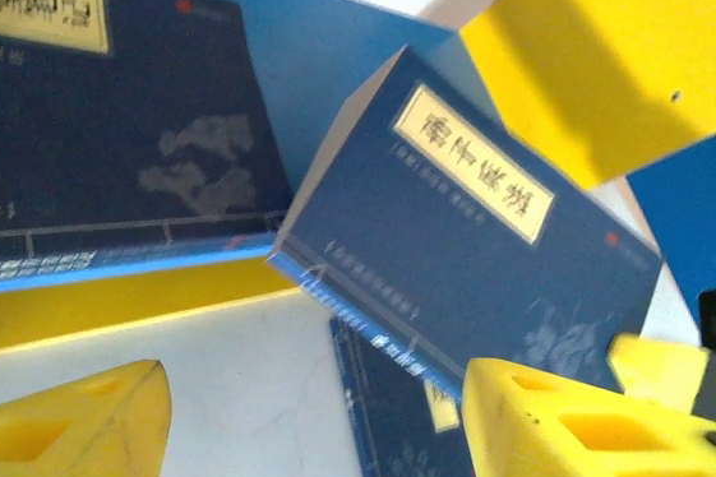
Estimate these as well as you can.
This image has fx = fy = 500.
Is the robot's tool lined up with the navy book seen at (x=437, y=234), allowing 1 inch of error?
no
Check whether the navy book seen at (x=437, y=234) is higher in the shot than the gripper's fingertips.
yes
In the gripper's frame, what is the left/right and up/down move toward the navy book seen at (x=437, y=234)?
right 55 millimetres, down 39 millimetres
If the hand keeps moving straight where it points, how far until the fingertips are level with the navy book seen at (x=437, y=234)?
126 millimetres
